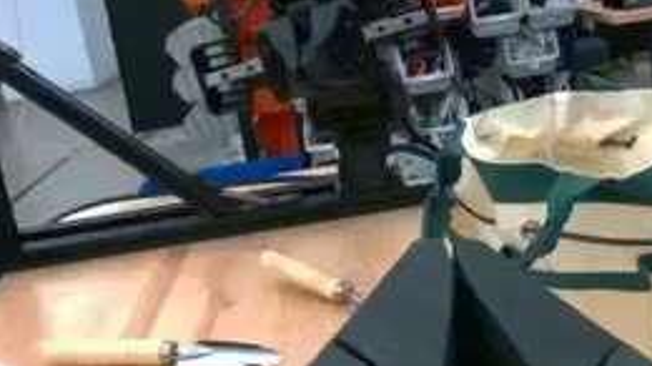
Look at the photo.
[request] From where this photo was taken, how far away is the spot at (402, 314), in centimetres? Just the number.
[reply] 8.1
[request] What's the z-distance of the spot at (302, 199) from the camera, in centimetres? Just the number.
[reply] 77.6
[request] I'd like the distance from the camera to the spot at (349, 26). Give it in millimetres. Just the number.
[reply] 584
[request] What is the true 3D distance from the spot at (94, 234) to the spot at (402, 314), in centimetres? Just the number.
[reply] 74.9
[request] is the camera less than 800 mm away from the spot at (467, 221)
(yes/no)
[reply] Yes.
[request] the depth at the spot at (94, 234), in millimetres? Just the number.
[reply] 794
